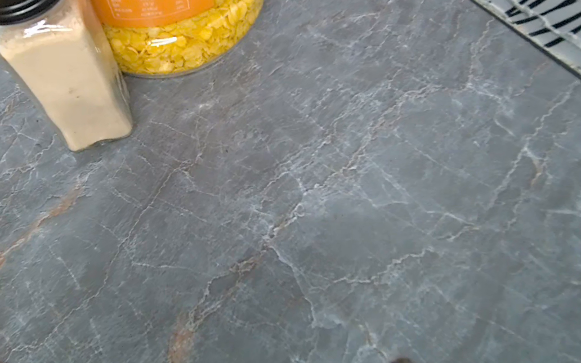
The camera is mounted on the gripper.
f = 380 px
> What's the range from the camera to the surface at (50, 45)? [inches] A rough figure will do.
~6 in
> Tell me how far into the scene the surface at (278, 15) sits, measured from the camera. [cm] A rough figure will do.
~26 cm
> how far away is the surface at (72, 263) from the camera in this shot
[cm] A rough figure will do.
~18 cm
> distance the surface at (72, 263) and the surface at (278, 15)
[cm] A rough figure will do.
~20 cm
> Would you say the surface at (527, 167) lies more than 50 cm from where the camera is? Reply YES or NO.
NO
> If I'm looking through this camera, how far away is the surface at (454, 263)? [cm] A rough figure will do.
~20 cm
